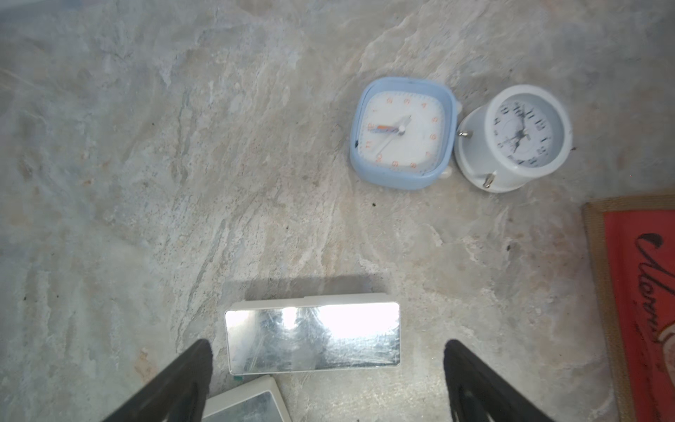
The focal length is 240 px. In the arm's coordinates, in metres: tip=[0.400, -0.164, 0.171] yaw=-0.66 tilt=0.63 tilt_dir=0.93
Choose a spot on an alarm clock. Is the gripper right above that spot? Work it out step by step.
Alarm clock: pixel (404, 126)
Where the gripper would land: (335, 292)
Offset right in the picture ≈ 0.065 m
Offset up in the picture ≈ 0.143 m
Picture right, in the arm's axes = (cos(yaw), sin(yaw)) = (cos(-0.66), sin(-0.66)) = (0.790, -0.613)
Picture up, in the arm's axes = (-sin(yaw), cos(yaw)) = (0.613, 0.790)
Move = offset right × picture right + offset up × picture up = 0.065 × (0.790, -0.613) + 0.143 × (0.613, 0.790) = (0.139, 0.073) m
Goal = tip + move = (0.400, -0.164) + (0.139, 0.073) = (0.539, -0.091) m
Distance to move = √(0.139² + 0.073²) = 0.157 m
Lined up (within 0.02 m)? 0.157 ≥ 0.02, so no
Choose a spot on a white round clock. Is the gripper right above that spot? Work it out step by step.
White round clock: pixel (514, 139)
Where the gripper would land: (335, 292)
Offset right in the picture ≈ 0.164 m
Offset up in the picture ≈ 0.131 m
Picture right, in the arm's axes = (cos(yaw), sin(yaw)) = (cos(-0.66), sin(-0.66)) = (0.790, -0.613)
Picture up, in the arm's axes = (-sin(yaw), cos(yaw)) = (0.613, 0.790)
Move = offset right × picture right + offset up × picture up = 0.164 × (0.790, -0.613) + 0.131 × (0.613, 0.790) = (0.210, 0.003) m
Goal = tip + move = (0.400, -0.164) + (0.210, 0.003) = (0.610, -0.161) m
Distance to move = √(0.210² + 0.003²) = 0.210 m
Lined up (within 0.02 m)? 0.210 ≥ 0.02, so no
